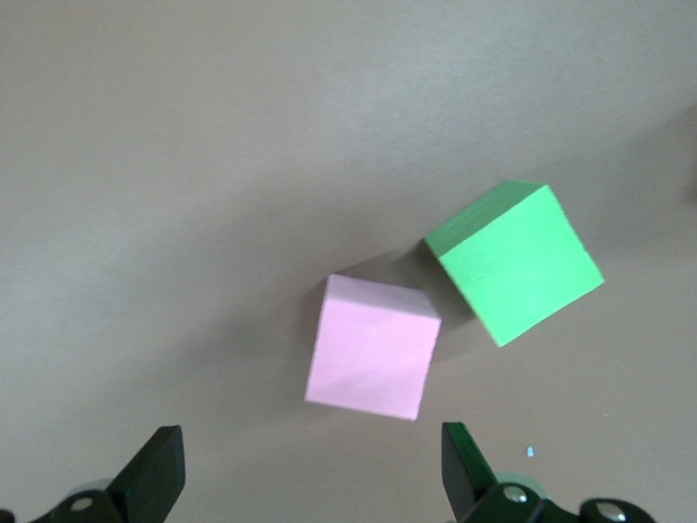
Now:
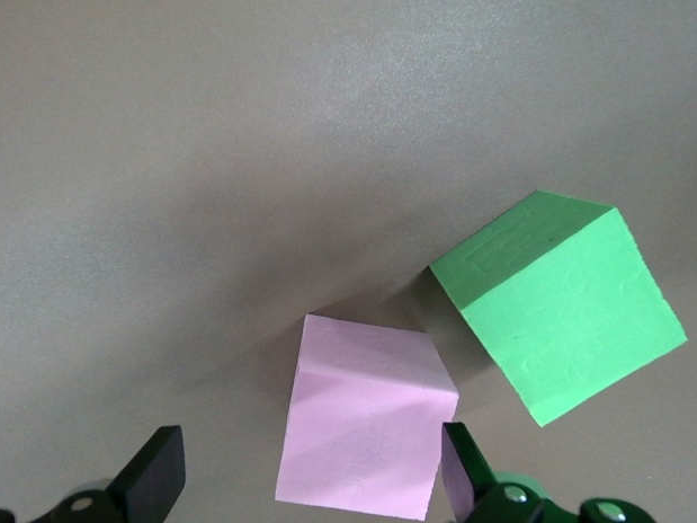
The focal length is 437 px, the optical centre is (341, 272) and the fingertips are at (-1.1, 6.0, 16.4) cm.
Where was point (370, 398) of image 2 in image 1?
[377, 321]
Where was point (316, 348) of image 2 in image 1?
[338, 290]
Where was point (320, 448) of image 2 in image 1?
[340, 359]
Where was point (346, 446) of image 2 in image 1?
[358, 358]
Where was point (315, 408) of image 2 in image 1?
[337, 328]
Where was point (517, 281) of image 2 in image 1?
[479, 236]
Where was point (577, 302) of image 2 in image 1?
[523, 252]
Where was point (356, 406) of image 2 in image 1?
[367, 327]
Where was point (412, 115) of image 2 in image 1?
[411, 124]
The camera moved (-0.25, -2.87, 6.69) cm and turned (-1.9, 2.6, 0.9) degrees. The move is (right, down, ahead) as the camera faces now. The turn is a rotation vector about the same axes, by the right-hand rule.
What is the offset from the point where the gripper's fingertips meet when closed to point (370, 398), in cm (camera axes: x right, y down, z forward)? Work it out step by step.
Match in image 1: (377, 321)
Lens distortion: small
With the camera's turn undone = (377, 321) rotated by (1.9, -2.6, -0.9) degrees = (358, 306)
Parallax in y = 306 - 398 = -92 px
Pixels from centre = 306 - 272 = 34 px
Depth = (focal length · move down - pixels from centre · move ahead) / parallax = (437 · (-2.87) - 34 · 6.69) / (-92) = (-1254.19 - 227.46) / (-92) = -1481.65 / (-92) = 16.1 cm
Right of the camera = (x - centre x) · depth / focal length = (370 - 341) · 16.1 / 437 = 1.1 cm
Down from the camera = (y - centre y) · depth / focal length = (398 - 272) · 16.1 / 437 = 4.6 cm
Offset = (right, down, depth) - fingertips = (1.1, 4.6, 16.1) - (-1.1, 6.0, 16.4) = (2.2, -1.4, -0.3) cm
Would the fingertips close on that exact spot? maybe
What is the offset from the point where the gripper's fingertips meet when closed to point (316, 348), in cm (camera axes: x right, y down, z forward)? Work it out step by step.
Match in image 1: (338, 290)
Lens distortion: small
With the camera's turn undone = (338, 290) rotated by (1.9, -2.6, -0.9) degrees = (318, 276)
Parallax in y = 276 - 348 = -72 px
Pixels from centre = 276 - 272 = 4 px
Depth = (focal length · move down - pixels from centre · move ahead) / parallax = (437 · (-2.87) - 4 · 6.69) / (-72) = (-1254.19 - 26.76) / (-72) = -1280.95 / (-72) = 17.8 cm
Right of the camera = (x - centre x) · depth / focal length = (316 - 341) · 17.8 / 437 = -1.0 cm
Down from the camera = (y - centre y) · depth / focal length = (348 - 272) · 17.8 / 437 = 3.1 cm
Offset = (right, down, depth) - fingertips = (-1.0, 3.1, 17.8) - (-1.1, 6.0, 16.4) = (0.1, -2.9, 1.4) cm
Would the fingertips close on that exact spot? no
